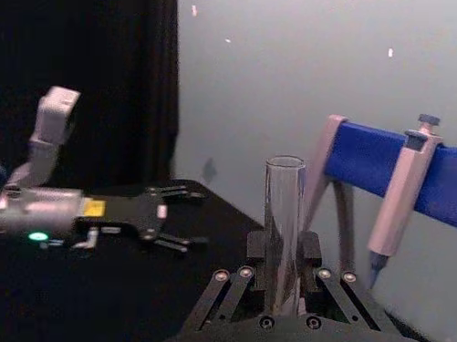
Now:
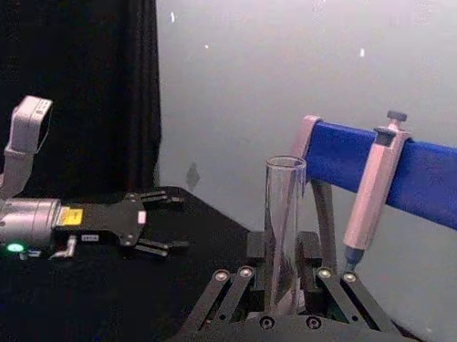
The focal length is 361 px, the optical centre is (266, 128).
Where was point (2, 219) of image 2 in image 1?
[26, 208]
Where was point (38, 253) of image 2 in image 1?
[60, 242]
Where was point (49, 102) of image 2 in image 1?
[76, 93]
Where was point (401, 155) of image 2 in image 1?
[432, 160]
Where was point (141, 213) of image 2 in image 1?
[162, 208]
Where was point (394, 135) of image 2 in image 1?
[425, 139]
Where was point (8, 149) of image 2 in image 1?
[34, 139]
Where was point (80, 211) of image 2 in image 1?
[102, 202]
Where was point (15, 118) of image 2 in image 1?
[41, 108]
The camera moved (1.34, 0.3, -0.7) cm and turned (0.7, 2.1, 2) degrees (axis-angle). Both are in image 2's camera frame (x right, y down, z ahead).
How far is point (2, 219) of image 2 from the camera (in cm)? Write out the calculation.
Match in image 1: (26, 208)
Lens distortion: small
With the camera's turn undone = (26, 208) rotated by (-0.7, -2.1, -2) degrees = (9, 224)
Shift in x = 9 - 2 = 7 px, too small to triangulate
Depth ~ 37.9 cm
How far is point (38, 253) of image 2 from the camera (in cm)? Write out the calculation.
Match in image 1: (60, 242)
Lens distortion: small
With the camera's turn undone = (60, 242) rotated by (-0.7, -2.1, -2) degrees = (46, 257)
Shift in x = 46 - 38 = 8 px, too small to triangulate
Depth ~ 40.4 cm
